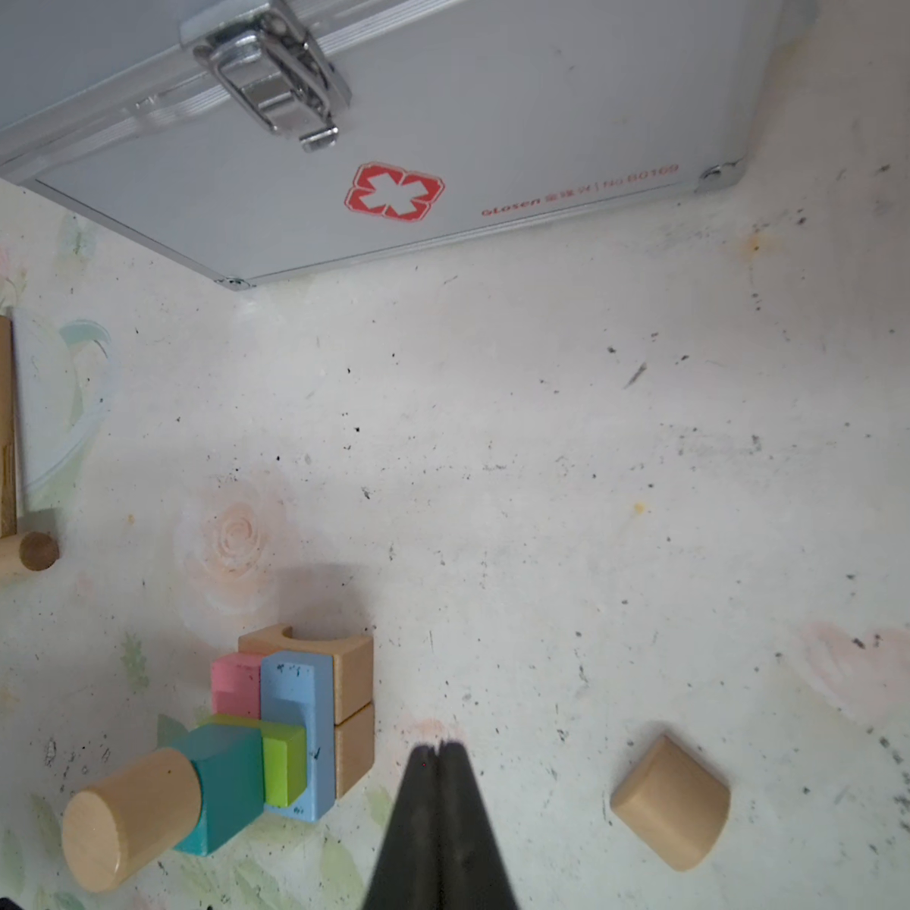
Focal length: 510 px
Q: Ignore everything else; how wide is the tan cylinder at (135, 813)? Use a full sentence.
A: The width of the tan cylinder at (135, 813) is 1.1 inches.
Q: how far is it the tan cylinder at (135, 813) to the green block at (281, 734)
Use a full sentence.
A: Between the tan cylinder at (135, 813) and the green block at (281, 734), the distance is 2.3 inches.
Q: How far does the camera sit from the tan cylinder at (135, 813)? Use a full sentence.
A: Along the camera's viewing axis, the tan cylinder at (135, 813) is 6.1 inches out.
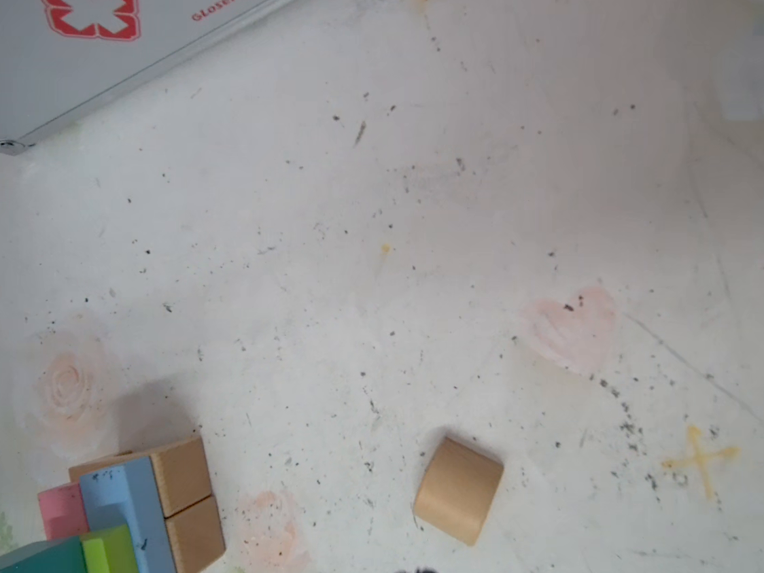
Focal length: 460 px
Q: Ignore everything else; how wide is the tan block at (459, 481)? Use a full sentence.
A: The width of the tan block at (459, 481) is 1.1 inches.
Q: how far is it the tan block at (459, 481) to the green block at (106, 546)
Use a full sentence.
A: Between the tan block at (459, 481) and the green block at (106, 546), the distance is 5.9 inches.
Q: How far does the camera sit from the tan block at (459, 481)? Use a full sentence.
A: Along the camera's viewing axis, the tan block at (459, 481) is 7.4 inches out.
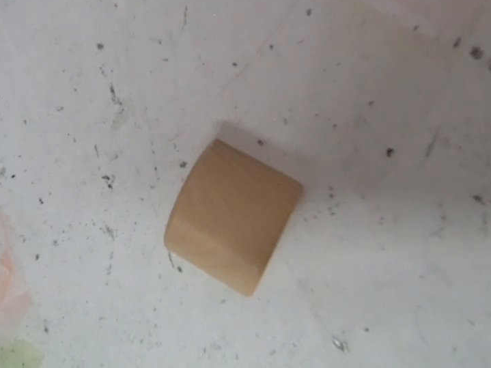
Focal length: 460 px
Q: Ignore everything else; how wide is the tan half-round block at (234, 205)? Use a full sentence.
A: The width of the tan half-round block at (234, 205) is 1.1 inches.
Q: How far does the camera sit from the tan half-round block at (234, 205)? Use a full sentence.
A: Along the camera's viewing axis, the tan half-round block at (234, 205) is 4.8 inches out.
